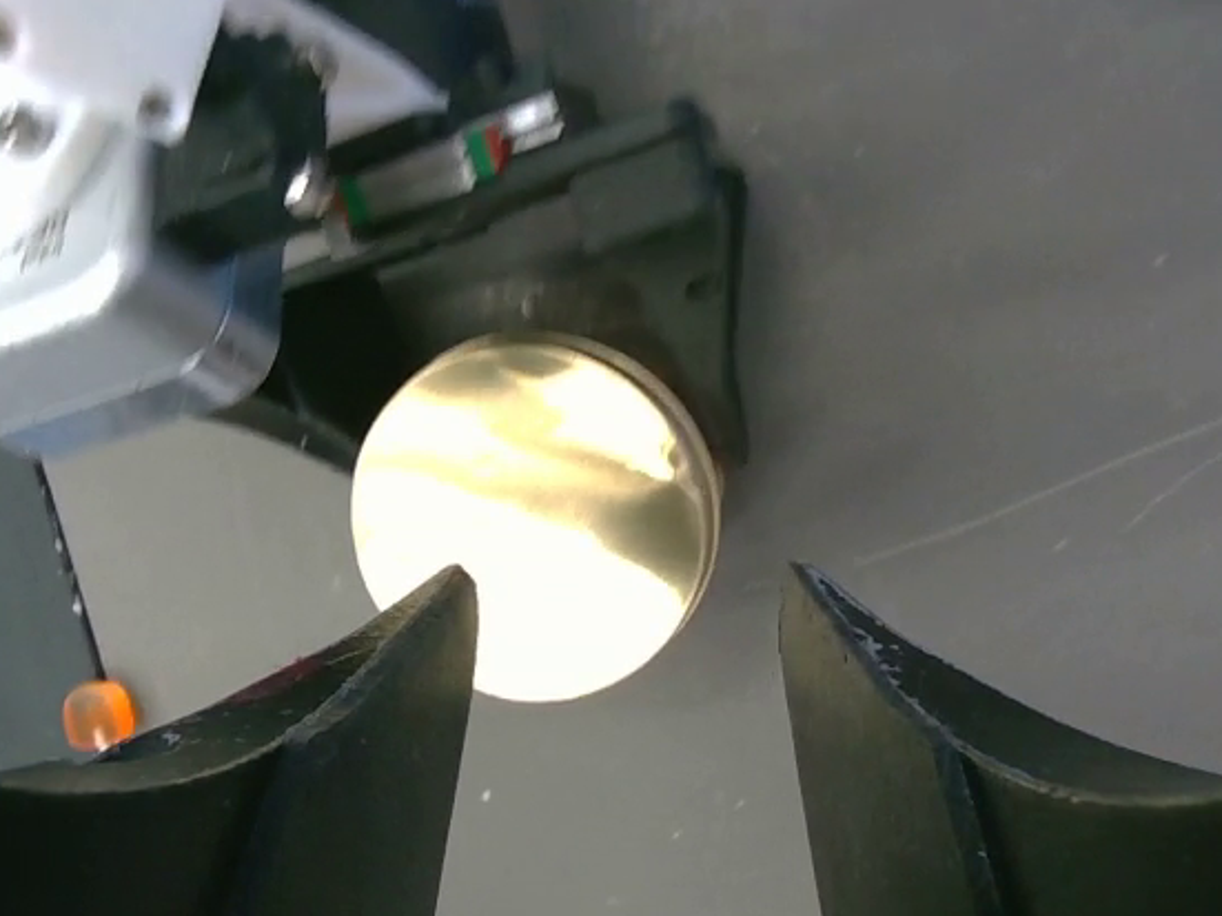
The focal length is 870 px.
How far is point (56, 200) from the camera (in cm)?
9.0
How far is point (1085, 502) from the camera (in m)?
0.233
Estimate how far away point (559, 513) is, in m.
0.189
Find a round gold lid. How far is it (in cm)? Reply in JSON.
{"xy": [533, 460], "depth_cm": 18.8}
